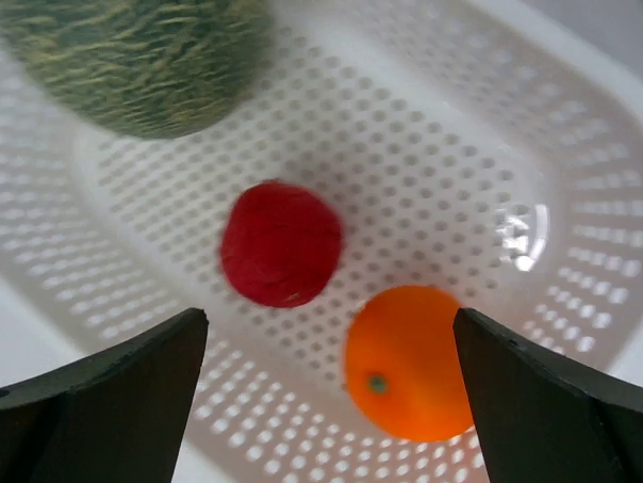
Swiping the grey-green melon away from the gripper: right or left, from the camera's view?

Left.

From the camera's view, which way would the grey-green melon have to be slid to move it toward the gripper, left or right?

Right.

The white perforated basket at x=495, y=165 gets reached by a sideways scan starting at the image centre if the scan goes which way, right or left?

Right.

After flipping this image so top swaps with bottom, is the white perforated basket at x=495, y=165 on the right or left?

Right.

